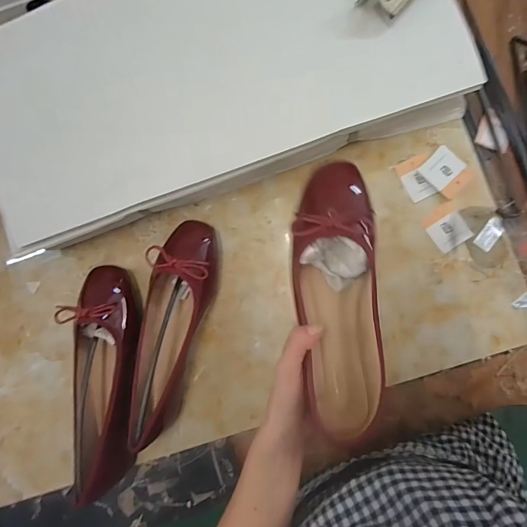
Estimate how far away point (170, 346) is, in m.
0.400
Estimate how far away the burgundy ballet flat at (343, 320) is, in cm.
33.1
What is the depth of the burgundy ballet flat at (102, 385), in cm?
43.6
